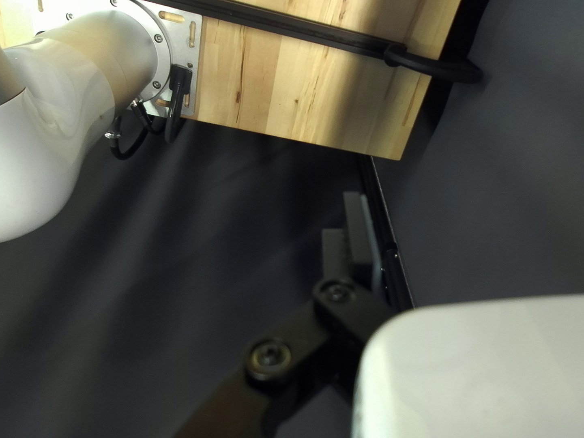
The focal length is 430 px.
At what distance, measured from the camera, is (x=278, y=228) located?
87.2 cm

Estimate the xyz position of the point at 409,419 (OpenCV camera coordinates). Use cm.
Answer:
(1.7, 2.9, 6.1)

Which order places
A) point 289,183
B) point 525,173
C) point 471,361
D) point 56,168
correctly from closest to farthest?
point 471,361
point 56,168
point 525,173
point 289,183

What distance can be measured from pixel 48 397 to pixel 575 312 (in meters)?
0.673

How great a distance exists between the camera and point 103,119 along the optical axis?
37.5 centimetres

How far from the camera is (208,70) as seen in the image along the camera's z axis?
20.95 inches

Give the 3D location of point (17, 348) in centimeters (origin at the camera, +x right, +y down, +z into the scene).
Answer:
(-39.0, 18.4, 63.1)

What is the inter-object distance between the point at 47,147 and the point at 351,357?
27.3 cm

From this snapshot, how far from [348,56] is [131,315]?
505mm

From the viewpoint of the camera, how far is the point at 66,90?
339mm

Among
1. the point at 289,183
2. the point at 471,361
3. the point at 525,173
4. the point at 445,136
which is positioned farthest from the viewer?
the point at 289,183

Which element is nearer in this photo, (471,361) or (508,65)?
(471,361)

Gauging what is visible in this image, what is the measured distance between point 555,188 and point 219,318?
1.689 feet

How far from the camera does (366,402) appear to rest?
0.068 meters

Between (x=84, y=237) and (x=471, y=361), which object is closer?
(x=471, y=361)

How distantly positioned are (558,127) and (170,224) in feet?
2.159

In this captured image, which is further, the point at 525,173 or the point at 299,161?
the point at 299,161

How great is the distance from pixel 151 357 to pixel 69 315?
148mm

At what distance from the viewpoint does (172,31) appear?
1.660 ft

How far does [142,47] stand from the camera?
46.1 centimetres

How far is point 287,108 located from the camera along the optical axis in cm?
55.7

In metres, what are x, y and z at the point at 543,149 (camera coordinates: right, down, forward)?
(0.279, -0.077, 0.464)

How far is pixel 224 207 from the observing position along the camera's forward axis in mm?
895
